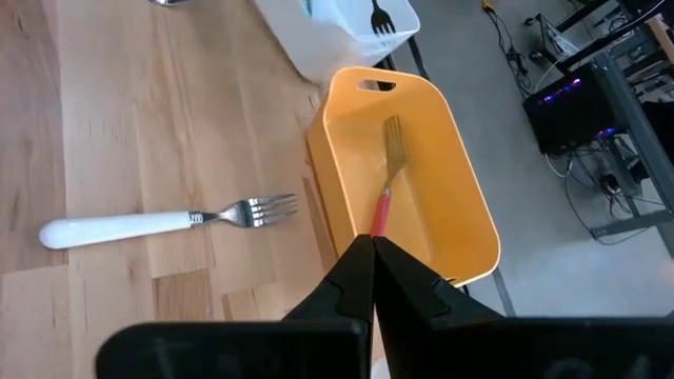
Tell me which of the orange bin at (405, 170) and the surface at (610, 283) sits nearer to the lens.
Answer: The orange bin at (405, 170).
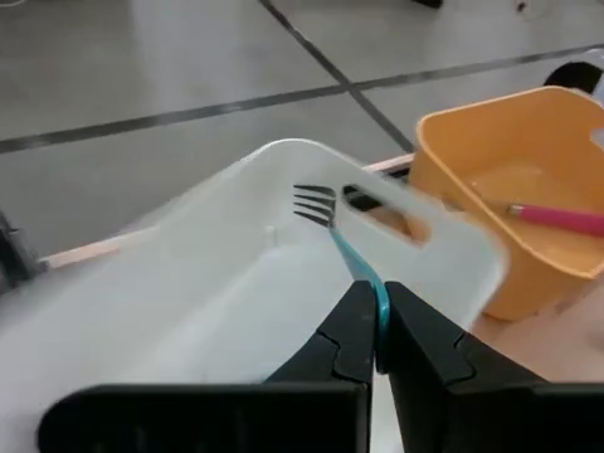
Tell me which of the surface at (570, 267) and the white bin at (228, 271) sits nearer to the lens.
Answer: The white bin at (228, 271).
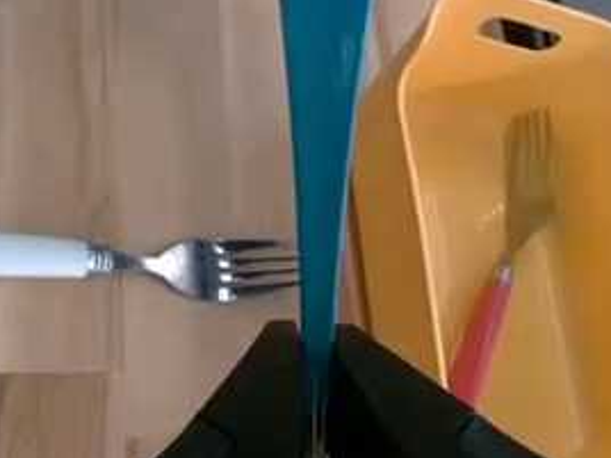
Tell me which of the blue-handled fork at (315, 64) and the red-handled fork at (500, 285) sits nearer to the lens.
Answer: The blue-handled fork.
